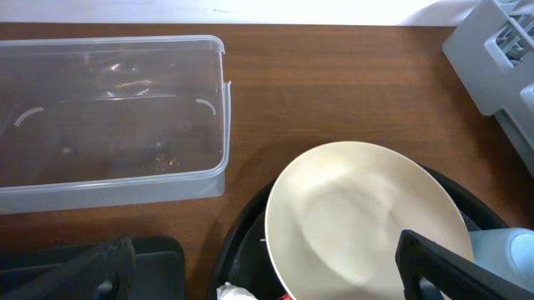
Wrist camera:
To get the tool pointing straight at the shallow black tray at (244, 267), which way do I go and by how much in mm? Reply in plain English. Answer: The gripper is lined up with the shallow black tray at (244, 267) once it moves 26 mm to the left and 173 mm down.
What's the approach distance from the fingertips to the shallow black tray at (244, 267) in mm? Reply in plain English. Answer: The along-axis distance from the fingertips to the shallow black tray at (244, 267) works out to 140 mm.
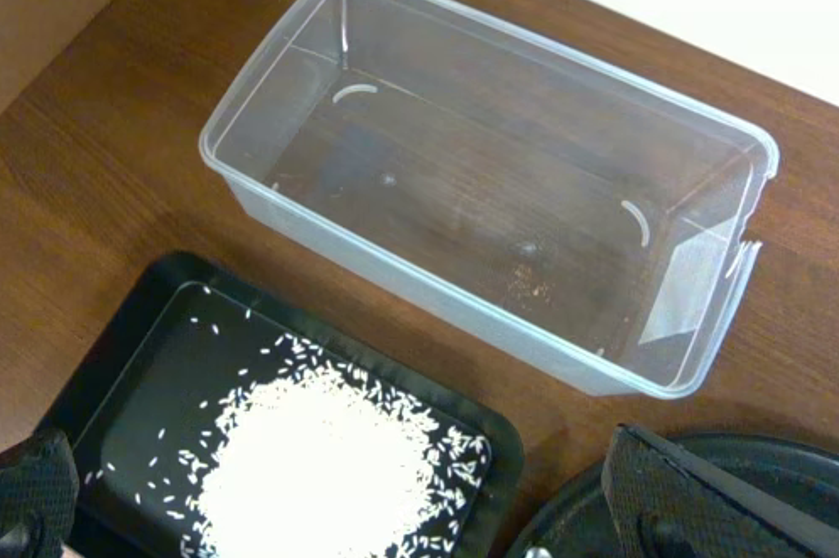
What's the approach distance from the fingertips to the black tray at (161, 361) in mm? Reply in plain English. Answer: The along-axis distance from the fingertips to the black tray at (161, 361) works out to 247 mm.
